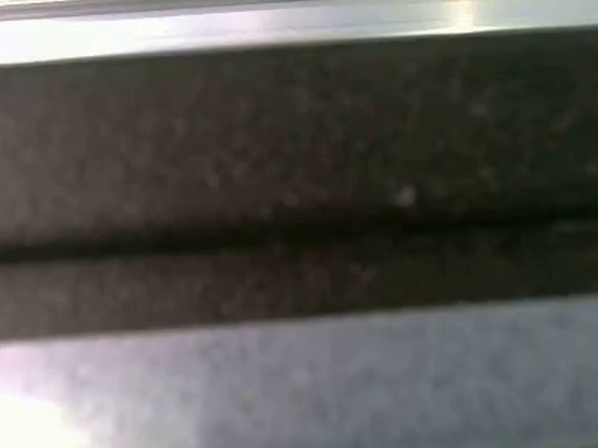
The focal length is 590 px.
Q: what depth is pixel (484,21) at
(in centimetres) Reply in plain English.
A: Seen from the camera, pixel (484,21) lies at a depth of 21.4cm.
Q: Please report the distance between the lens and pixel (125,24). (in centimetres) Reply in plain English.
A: Along the camera's viewing axis, pixel (125,24) is 20.7cm out.
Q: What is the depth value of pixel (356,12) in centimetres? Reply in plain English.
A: From the lens, pixel (356,12) is about 21.2cm away.
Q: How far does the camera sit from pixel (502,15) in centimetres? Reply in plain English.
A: In this image, the depth of pixel (502,15) is roughly 21.4cm.
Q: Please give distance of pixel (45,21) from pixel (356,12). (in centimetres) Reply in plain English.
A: The actual distance between pixel (45,21) and pixel (356,12) is close to 11.1cm.
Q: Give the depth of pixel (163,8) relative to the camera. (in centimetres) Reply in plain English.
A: In this image, the depth of pixel (163,8) is roughly 20.8cm.
